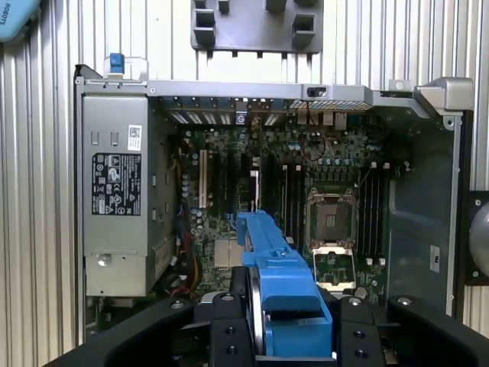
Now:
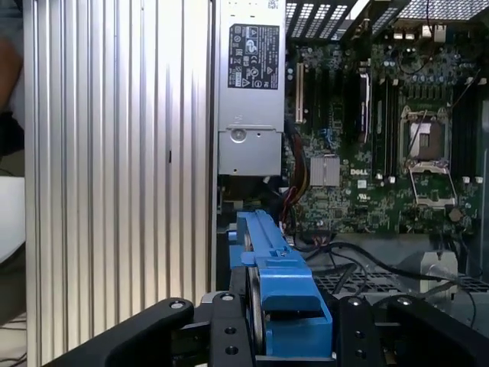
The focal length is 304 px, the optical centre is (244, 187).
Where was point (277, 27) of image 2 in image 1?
[139, 155]
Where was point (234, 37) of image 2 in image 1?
[97, 165]
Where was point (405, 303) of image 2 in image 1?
on the gripper
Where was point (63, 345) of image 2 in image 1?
out of view
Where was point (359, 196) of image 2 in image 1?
hidden
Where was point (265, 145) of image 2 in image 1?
[131, 268]
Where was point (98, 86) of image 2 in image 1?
[14, 166]
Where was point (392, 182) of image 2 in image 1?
hidden
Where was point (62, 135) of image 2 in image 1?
out of view
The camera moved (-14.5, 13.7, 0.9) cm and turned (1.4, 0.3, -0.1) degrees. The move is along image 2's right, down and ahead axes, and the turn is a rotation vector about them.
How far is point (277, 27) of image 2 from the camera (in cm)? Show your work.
Match in image 1: (139, 155)
Lens distortion: small
Corrected for the turn = (139, 155) rotated by (-1.4, -0.3, 0.1) degrees = (138, 162)
Shift in x = 138 - 277 = -139 px
Pixels from centre = 138 - 244 = -106 px
Depth = (focal length * move right - pixels from centre * move ahead) / shift = (304 * (-14.5) - (-106) * 0.9) / (-139) = (-4408 - (-95.4)) / (-139) = -4312.6 / (-139) = 31.0 cm
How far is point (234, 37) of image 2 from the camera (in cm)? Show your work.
Match in image 1: (97, 165)
Lens distortion: small
Corrected for the turn = (97, 165) rotated by (-1.4, -0.3, 0.1) degrees = (95, 172)
Shift in x = 95 - 234 = -139 px
Pixels from centre = 95 - 244 = -149 px
Depth = (focal length * move right - pixels from centre * move ahead) / shift = (304 * (-14.5) - (-149) * 0.9) / (-139) = (-4408 - (-134.1)) / (-139) = -4273.9 / (-139) = 30.7 cm
